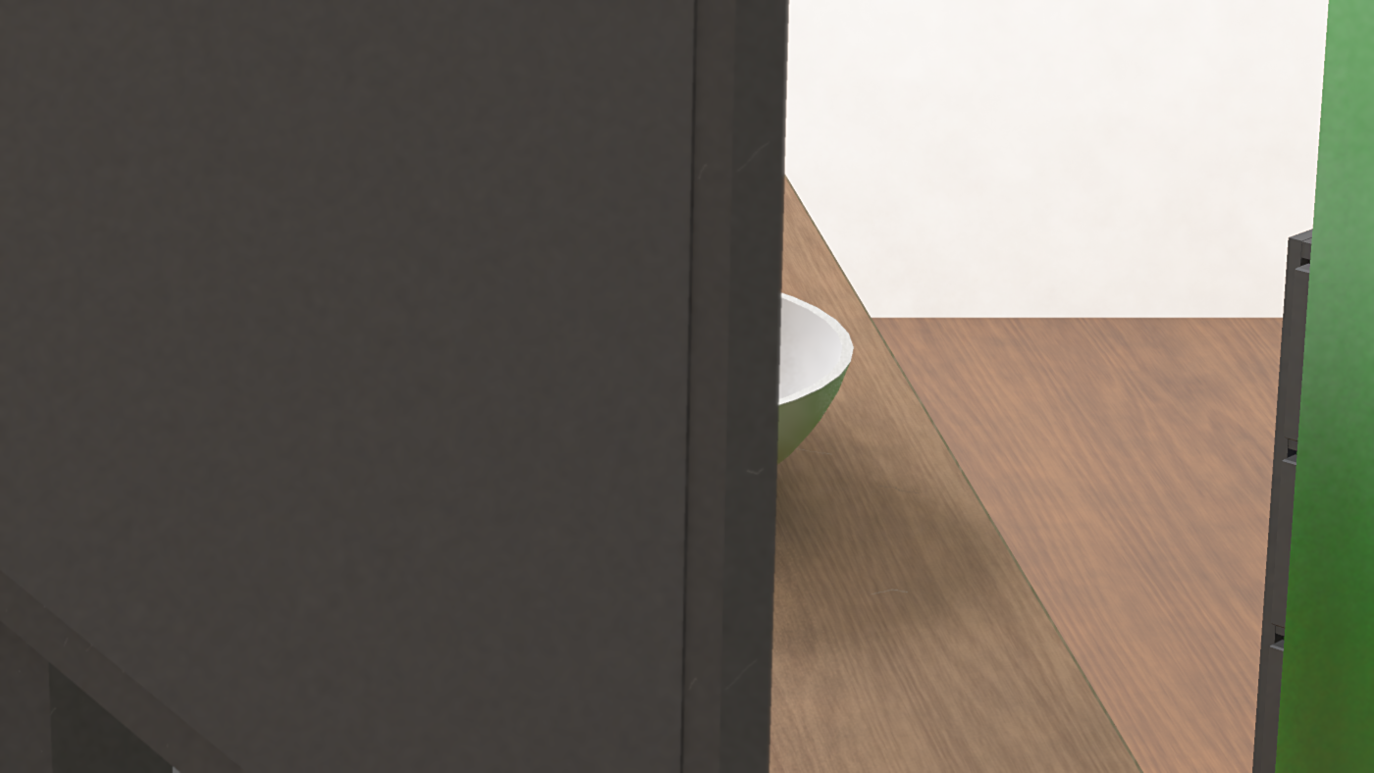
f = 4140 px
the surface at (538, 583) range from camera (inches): 23.0
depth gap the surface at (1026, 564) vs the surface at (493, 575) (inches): 103.3
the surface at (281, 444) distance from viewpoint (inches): 25.7
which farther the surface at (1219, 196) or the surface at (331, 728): surface at (1219, 196)
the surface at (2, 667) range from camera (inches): 31.7
